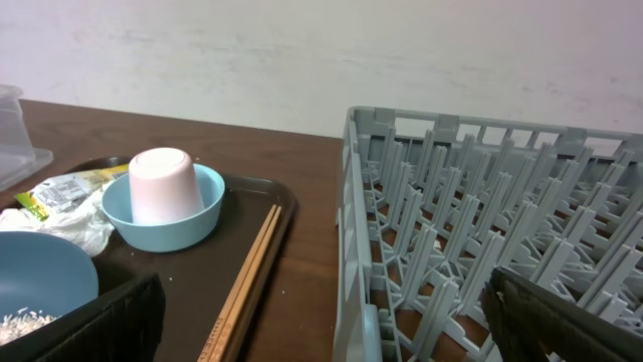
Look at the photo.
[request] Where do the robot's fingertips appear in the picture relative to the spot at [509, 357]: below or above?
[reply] above
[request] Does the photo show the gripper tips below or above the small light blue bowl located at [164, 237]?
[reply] below
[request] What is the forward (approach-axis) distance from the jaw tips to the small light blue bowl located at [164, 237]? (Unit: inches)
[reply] 7.3 in
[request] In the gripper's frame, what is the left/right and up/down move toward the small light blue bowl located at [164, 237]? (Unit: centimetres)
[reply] 14.8 cm to the left / 10.8 cm down
